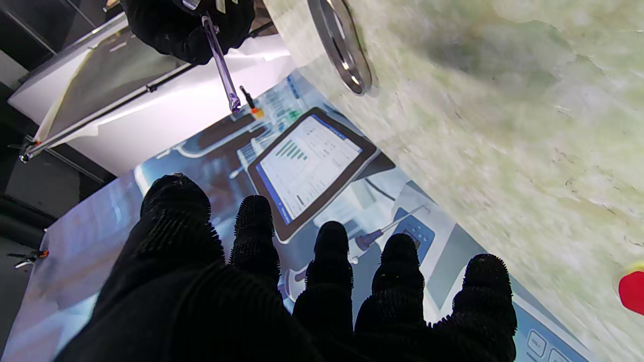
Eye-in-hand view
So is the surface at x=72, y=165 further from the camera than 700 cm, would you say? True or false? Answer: False.
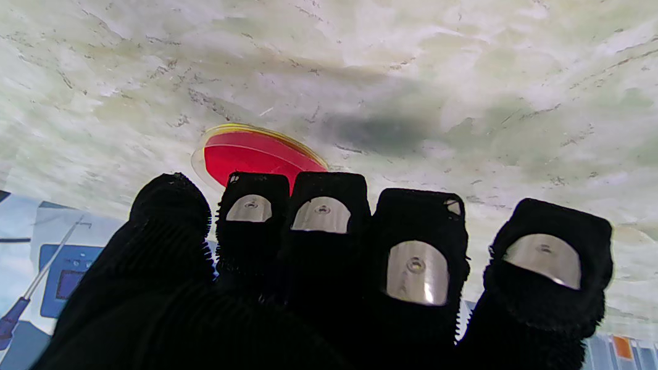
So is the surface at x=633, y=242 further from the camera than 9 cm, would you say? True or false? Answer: True.
